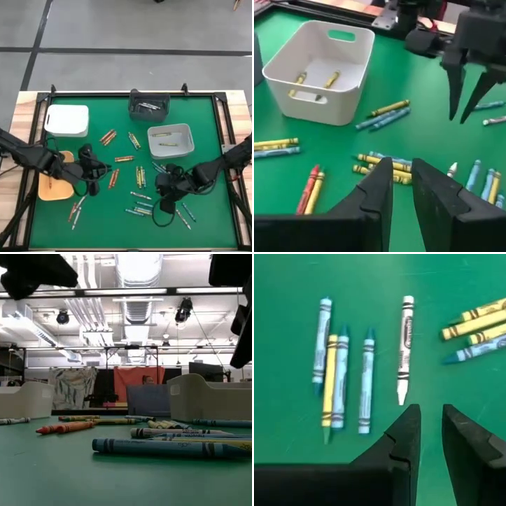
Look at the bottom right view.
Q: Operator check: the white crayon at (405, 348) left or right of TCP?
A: left
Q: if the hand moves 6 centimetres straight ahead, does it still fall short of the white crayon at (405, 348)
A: yep
